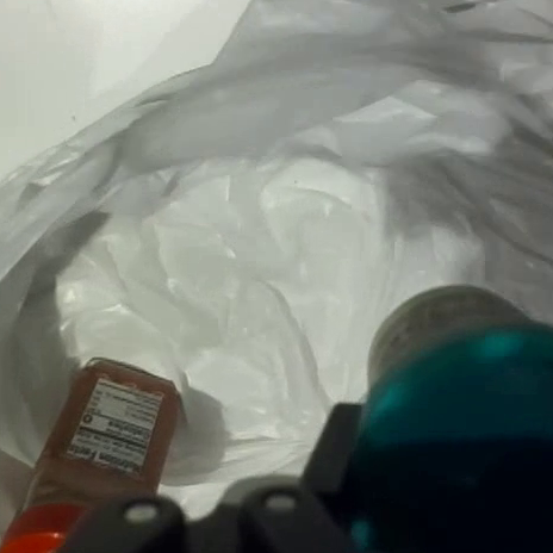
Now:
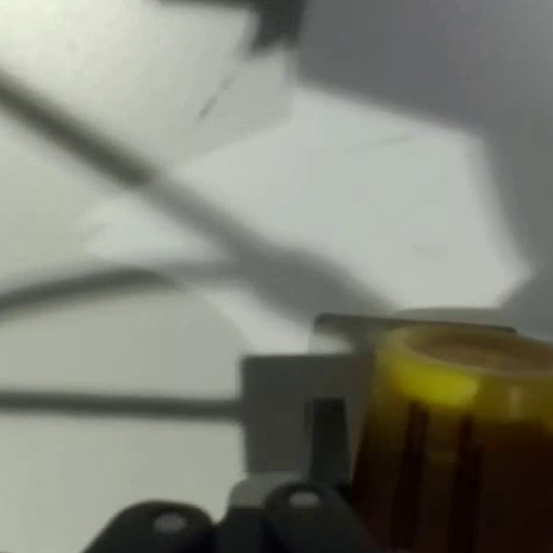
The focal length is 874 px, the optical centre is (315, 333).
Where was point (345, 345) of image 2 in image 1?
out of view
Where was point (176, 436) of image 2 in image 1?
out of view
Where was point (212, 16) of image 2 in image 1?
out of view
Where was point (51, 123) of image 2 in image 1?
out of view
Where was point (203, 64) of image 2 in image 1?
out of view
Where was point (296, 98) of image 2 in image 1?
out of view
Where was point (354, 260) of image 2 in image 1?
out of view
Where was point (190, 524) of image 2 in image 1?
on the gripper
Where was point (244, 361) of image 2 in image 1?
out of view
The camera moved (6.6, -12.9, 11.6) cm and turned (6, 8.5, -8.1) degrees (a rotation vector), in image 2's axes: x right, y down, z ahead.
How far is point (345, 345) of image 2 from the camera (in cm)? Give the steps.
In image 1: out of view, so can't triangulate
Estimated depth: about 17.7 cm
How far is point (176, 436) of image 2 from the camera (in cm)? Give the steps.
In image 1: out of view, so can't triangulate
Estimated depth: about 18.4 cm
